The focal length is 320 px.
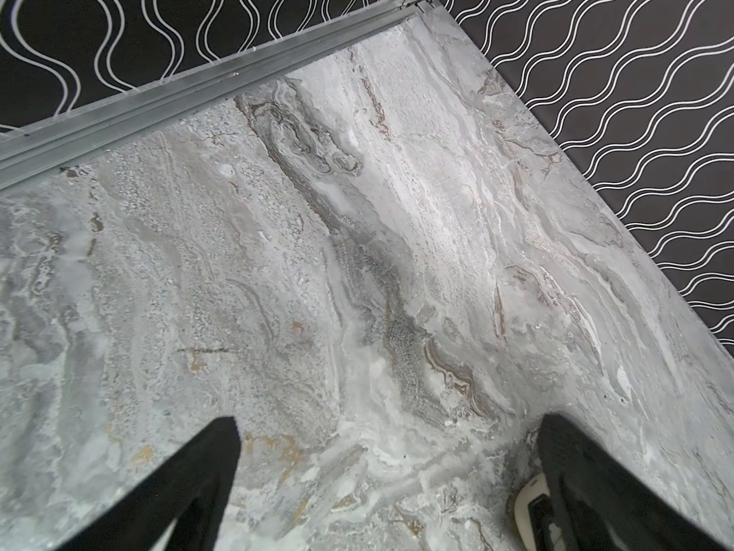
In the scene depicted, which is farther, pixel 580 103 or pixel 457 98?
pixel 580 103

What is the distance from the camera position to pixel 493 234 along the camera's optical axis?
0.33 metres

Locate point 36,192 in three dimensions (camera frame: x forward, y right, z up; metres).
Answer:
(0.196, -0.190, 0.045)

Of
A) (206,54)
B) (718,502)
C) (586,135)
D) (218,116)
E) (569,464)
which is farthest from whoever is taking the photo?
(586,135)

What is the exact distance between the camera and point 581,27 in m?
0.37

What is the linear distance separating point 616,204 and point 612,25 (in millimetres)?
238

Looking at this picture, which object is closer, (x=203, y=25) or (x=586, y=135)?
(x=203, y=25)

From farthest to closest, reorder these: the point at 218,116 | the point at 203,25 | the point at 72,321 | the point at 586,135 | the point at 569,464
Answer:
the point at 586,135 → the point at 203,25 → the point at 218,116 → the point at 72,321 → the point at 569,464

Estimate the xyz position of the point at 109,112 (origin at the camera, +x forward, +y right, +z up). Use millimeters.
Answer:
(247, -191, 115)

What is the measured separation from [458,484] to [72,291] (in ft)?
0.90

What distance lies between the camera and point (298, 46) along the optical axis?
33.1 cm

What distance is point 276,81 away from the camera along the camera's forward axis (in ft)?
0.92

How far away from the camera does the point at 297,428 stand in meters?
0.21

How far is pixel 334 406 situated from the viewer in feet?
0.73

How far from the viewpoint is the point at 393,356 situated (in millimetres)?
250

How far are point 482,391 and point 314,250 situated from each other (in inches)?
7.11

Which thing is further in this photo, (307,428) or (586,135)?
(586,135)

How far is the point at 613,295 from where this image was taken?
0.38 metres

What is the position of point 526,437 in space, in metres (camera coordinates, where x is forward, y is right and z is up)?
(0.275, 0.141, -0.132)

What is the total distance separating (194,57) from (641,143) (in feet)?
1.83

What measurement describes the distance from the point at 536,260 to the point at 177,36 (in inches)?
15.69

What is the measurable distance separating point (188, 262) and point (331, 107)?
0.594ft

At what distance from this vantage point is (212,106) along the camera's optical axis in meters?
0.25
